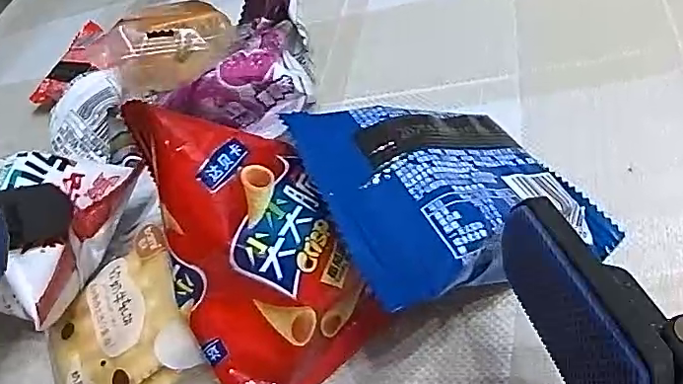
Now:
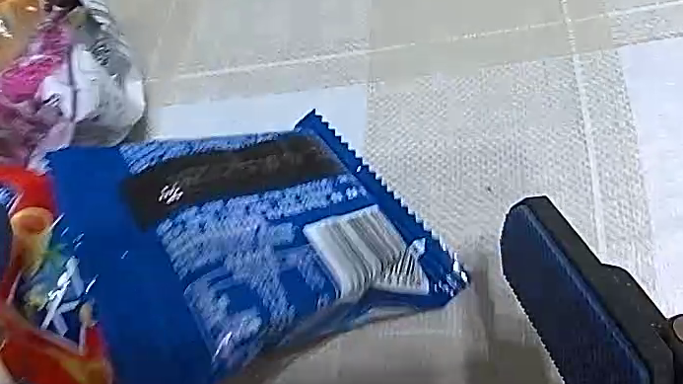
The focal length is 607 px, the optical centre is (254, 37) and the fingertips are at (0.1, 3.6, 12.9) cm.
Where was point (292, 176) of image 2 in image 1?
[485, 142]
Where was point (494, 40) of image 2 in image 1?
[621, 62]
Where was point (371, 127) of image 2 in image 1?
[526, 129]
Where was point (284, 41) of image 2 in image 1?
[440, 71]
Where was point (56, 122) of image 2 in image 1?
[281, 100]
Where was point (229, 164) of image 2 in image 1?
[438, 127]
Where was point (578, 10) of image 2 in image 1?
out of view
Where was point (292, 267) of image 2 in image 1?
[501, 198]
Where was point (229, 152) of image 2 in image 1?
[436, 119]
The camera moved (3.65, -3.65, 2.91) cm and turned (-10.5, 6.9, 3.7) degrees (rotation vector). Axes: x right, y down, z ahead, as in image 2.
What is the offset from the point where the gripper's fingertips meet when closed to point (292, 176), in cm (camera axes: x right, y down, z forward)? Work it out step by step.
Match in image 1: (485, 142)
Lens distortion: significant, but it mostly cancels in the depth
With the camera's turn undone = (485, 142) rotated by (10.5, -6.9, -3.7) degrees = (405, 16)
Parallax in y = 16 - 176 = -160 px
Pixels from centre = 16 - 37 = -21 px
Depth = (focal length * move down - pixels from centre * move ahead) / parallax = (607 * (-3.65) - (-21) * 2.91) / (-160) = (-2215.55 - (-61.11)) / (-160) = -2154.44 / (-160) = 13.5 cm
Right of the camera = (x - centre x) * depth / focal length = (292 - 254) * 13.5 / 607 = 0.8 cm
Down from the camera = (y - centre y) * depth / focal length = (176 - 37) * 13.5 / 607 = 3.1 cm
From the fingertips = (right, down, depth) - fingertips = (0.8, 3.1, 13.5) - (0.1, 3.6, 12.9) = (0.7, -0.5, 0.6) cm
If I closed now, would that point be between the fingertips? maybe
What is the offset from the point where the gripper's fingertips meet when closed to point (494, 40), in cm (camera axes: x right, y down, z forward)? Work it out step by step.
Match in image 1: (621, 62)
Lens distortion: significant, but it mostly cancels in the depth
With the camera's turn undone = (621, 62) rotated by (10.5, -6.9, -3.7) degrees = (529, -68)
Parallax in y = -68 - 40 = -108 px
Pixels from centre = -68 - 37 = -105 px
Depth = (focal length * move down - pixels from centre * move ahead) / parallax = (607 * (-3.65) - (-105) * 2.91) / (-108) = (-2215.55 - (-305.55)) / (-108) = -1910 / (-108) = 17.7 cm
Right of the camera: about 7.4 cm
Down from the camera: about 0.1 cm
From the fingertips = (right, down, depth) - fingertips = (7.4, 0.1, 17.7) - (0.1, 3.6, 12.9) = (7.3, -3.5, 4.8) cm
If I closed now, would that point be between the fingertips? no
